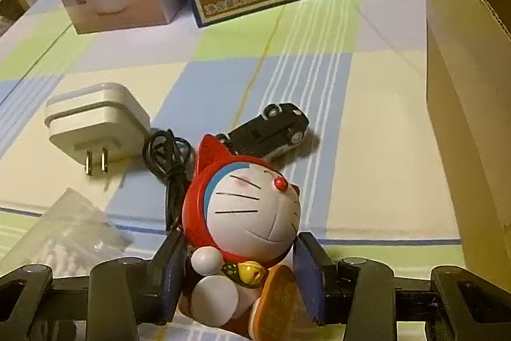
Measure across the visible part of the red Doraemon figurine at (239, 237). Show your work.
Real span: about 5.7 cm
Edges: (234, 331), (244, 156)
Span in pixels = sqrt((244 - 234)^2 + (331 - 156)^2) = 175 px
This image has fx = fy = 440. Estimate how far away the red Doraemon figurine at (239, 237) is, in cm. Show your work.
Distance from the camera = focal length * real span / span in pixels = 440 * 5.7 / 175 = 14.3 cm
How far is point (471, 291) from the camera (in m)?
0.076
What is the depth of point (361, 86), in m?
0.304
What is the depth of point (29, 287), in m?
0.078
